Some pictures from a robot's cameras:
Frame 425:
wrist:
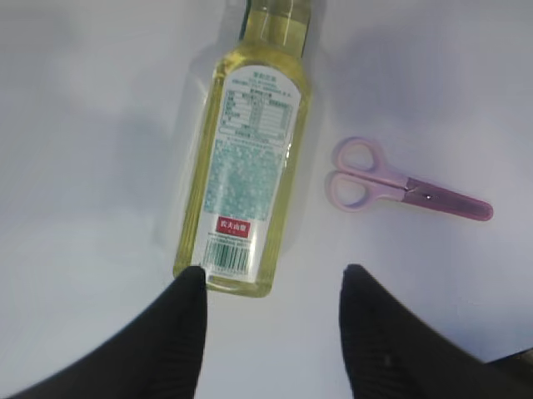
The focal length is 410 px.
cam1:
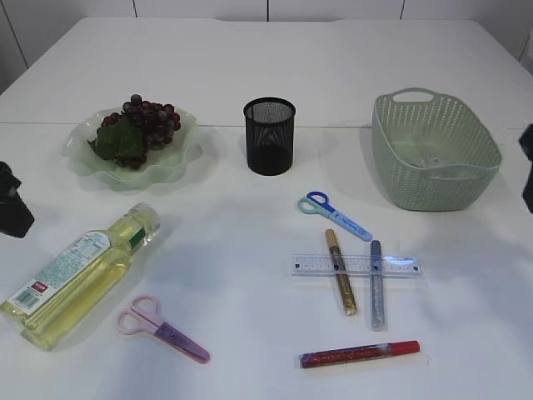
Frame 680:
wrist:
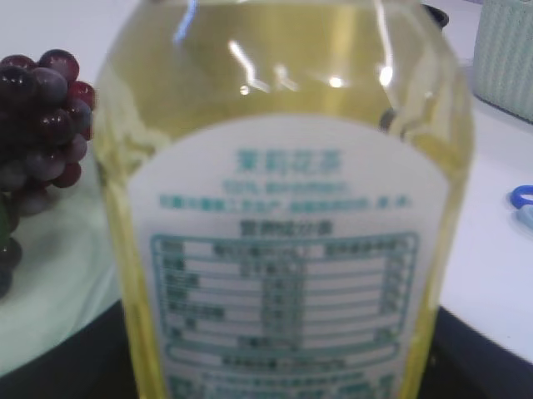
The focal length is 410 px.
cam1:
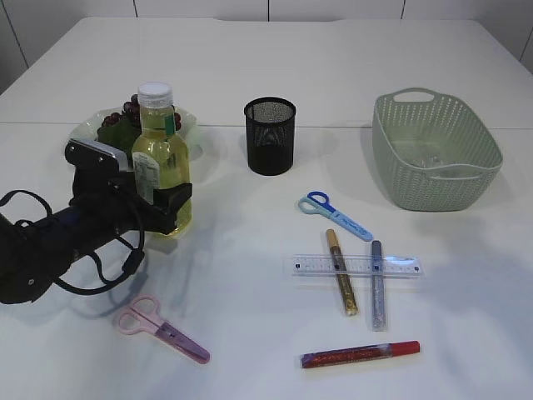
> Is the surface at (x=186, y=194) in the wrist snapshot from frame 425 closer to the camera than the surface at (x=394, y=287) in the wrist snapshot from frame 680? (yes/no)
no
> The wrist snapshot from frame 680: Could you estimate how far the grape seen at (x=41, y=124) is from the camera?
19.8 centimetres
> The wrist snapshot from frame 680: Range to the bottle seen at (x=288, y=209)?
5.3 centimetres
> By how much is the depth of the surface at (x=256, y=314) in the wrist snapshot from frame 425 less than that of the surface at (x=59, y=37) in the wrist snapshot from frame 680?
21.5 centimetres
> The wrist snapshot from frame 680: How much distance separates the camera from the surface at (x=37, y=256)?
20.7 centimetres
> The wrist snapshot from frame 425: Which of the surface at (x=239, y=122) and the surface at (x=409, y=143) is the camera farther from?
the surface at (x=409, y=143)
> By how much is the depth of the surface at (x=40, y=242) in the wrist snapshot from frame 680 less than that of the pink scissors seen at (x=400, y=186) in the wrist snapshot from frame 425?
7.8 centimetres
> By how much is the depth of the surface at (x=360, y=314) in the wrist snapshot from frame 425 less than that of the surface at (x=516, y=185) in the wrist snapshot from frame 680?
17.8 centimetres
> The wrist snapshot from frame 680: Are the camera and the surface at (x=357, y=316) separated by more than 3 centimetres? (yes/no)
yes
